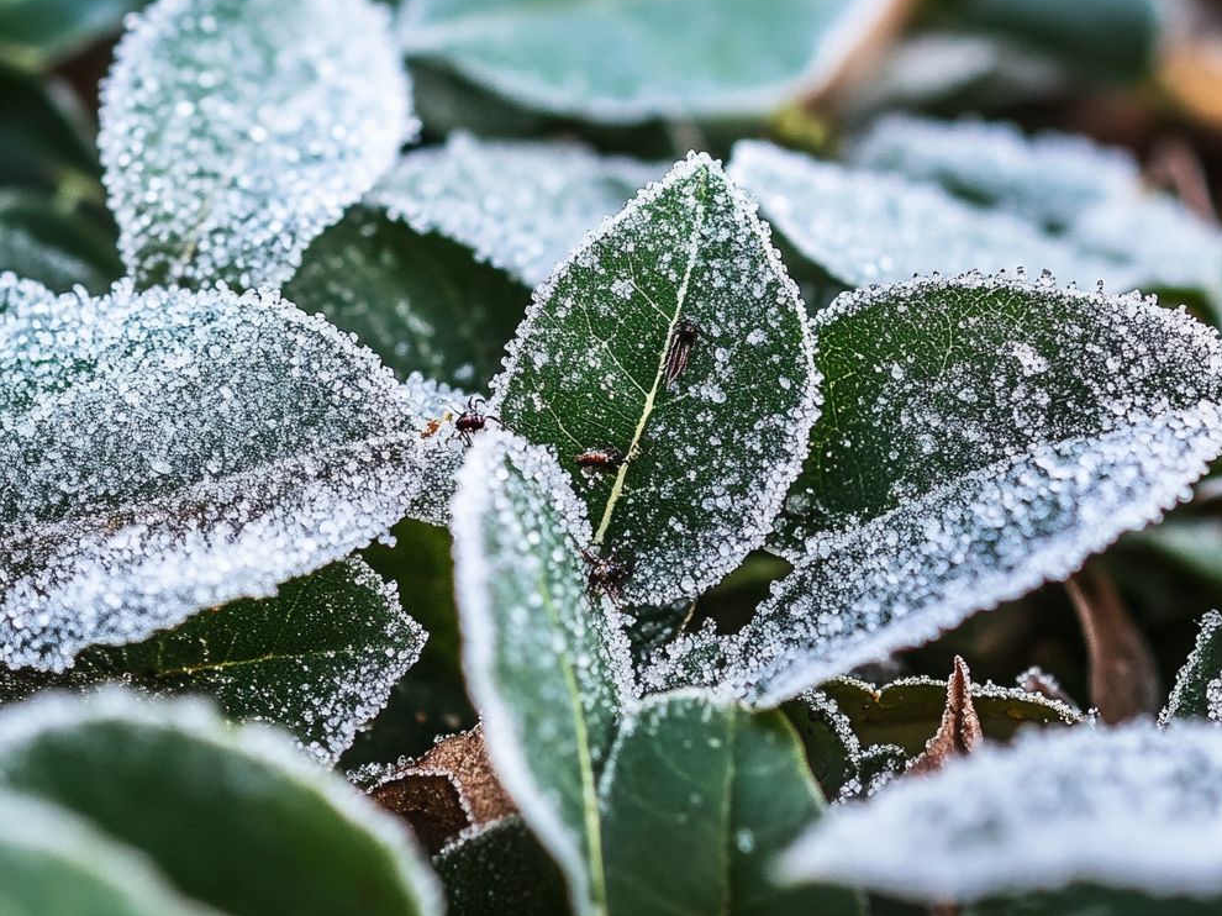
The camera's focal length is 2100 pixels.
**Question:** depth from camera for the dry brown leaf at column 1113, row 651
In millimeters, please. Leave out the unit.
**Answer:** 151

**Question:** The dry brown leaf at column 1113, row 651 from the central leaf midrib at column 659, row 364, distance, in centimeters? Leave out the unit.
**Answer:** 4.1

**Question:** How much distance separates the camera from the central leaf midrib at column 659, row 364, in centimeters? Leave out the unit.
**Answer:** 13.4

